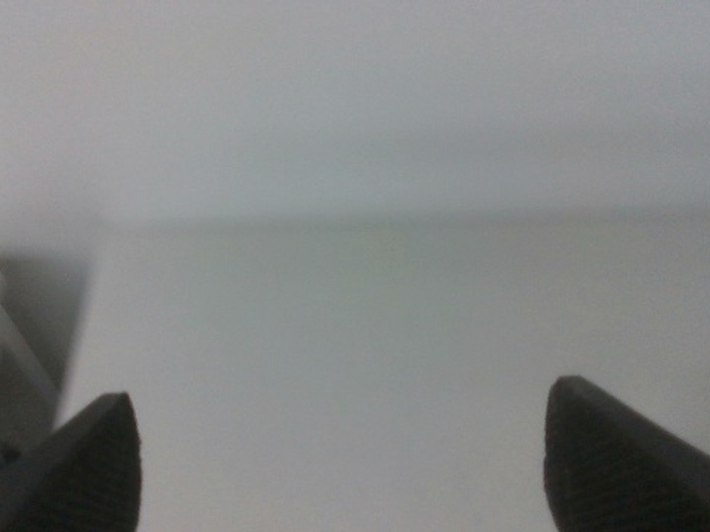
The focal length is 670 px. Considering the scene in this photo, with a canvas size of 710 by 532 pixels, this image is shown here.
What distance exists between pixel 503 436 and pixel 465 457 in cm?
3.5

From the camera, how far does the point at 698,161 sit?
603 mm

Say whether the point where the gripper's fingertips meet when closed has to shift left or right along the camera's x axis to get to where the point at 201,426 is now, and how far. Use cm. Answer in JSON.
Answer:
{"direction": "left", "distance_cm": 12.2}

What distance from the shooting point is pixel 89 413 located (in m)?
0.105

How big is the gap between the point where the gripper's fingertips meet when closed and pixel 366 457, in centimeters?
40.7

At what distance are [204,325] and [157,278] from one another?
7.7 centimetres

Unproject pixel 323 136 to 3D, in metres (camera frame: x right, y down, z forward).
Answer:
(-0.027, -0.111, 0.575)

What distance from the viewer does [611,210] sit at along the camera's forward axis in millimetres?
648

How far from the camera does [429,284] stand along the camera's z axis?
61.8cm

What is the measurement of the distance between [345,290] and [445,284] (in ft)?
0.304

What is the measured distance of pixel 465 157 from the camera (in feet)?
1.952

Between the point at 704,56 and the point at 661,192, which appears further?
the point at 661,192

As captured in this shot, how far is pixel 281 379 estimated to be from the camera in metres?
0.554

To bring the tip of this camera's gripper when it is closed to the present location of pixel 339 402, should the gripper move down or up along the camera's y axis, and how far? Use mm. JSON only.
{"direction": "down", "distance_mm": 81}

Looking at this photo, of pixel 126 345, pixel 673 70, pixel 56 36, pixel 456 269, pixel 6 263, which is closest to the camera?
pixel 56 36

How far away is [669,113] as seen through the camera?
0.562 m

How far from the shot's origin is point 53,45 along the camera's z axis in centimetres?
50.5

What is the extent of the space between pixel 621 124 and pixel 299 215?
29.4 cm

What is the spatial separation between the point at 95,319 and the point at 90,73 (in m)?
0.217

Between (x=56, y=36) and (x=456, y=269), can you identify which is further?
(x=456, y=269)

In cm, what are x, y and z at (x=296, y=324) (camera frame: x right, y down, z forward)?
(-5.2, 5.2, 59.1)

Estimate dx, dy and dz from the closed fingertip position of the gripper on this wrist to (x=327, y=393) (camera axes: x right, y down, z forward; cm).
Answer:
(-2.2, 7.5, 42.6)

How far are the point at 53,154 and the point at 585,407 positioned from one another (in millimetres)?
577

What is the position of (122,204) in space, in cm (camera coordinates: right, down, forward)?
(-22.1, -5.8, 63.0)

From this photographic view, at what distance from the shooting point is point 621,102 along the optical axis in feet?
1.818

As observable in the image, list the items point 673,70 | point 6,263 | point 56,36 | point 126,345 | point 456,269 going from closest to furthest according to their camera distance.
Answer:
point 56,36, point 673,70, point 126,345, point 456,269, point 6,263

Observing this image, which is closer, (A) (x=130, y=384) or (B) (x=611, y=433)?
(B) (x=611, y=433)
